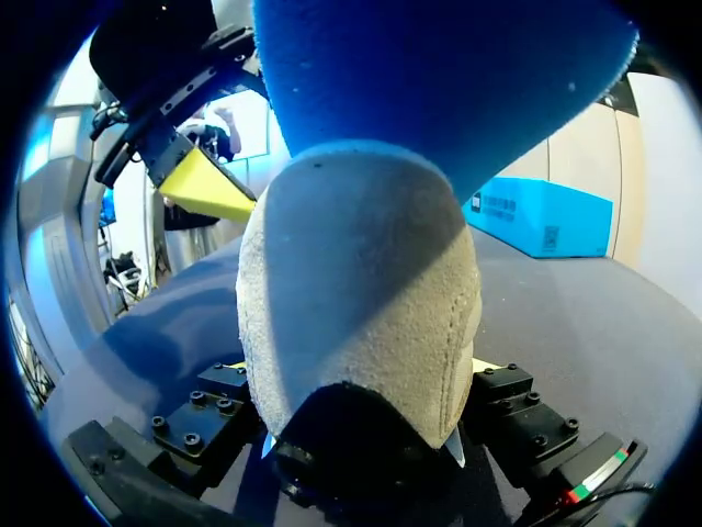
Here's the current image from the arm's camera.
Q: Which has the larger depth value, the spot at pixel [471, 215] or the spot at pixel [510, 421]?
A: spot at pixel [471, 215]
Q: depth check: the spot at pixel [168, 304] beyond the spot at pixel [261, 122]? Write 1 for yes and 0 for no.
A: 0
Q: Of the spot at pixel [530, 264] and the spot at pixel [225, 305], which is a longer way from the camera?
A: spot at pixel [530, 264]
